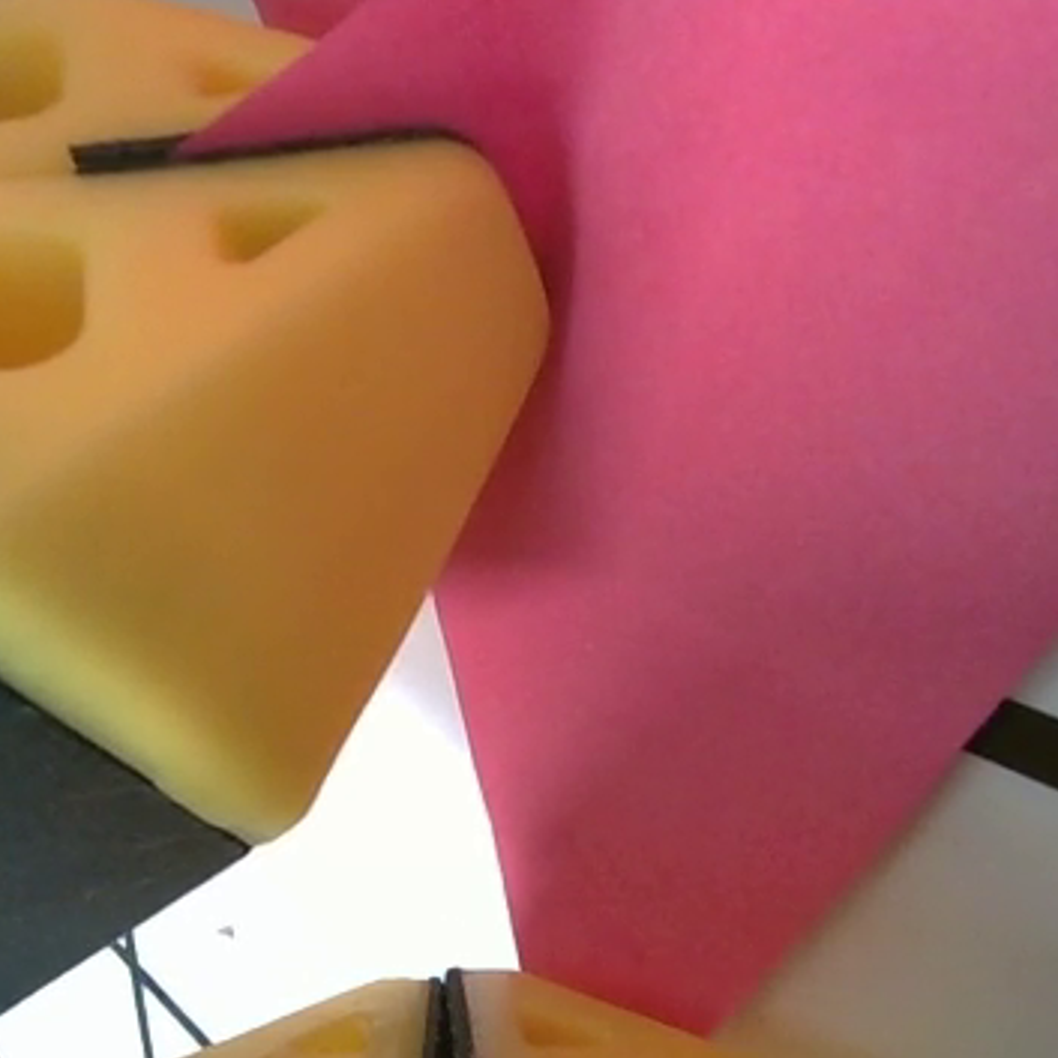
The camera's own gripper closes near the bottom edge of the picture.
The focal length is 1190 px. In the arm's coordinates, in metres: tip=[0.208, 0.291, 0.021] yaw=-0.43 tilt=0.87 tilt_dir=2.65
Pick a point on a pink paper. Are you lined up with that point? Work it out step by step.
Pink paper: at (945, 187)
Where the gripper would land if it went straight down: (538, 976)
Gap right in the picture ≈ 0.026 m
Gap up in the picture ≈ 0.064 m
Picture right, in the arm's axes = (cos(yaw), sin(yaw)) = (cos(-0.43), sin(-0.43)) = (0.909, -0.417)
Picture up, in the arm's axes = (-sin(yaw), cos(yaw)) = (0.417, 0.909)
Move = gap right × picture right + gap up × picture up = 0.026 × (0.909, -0.417) + 0.064 × (0.417, 0.909) = (0.050, 0.047) m
Target = tip + move = (0.208, 0.291) + (0.050, 0.047) = (0.258, 0.338) m
Length of the move = √(0.050² + 0.047²) = 0.069 m
Lined up (within 0.02 m)? 0.069 ≥ 0.02, so no
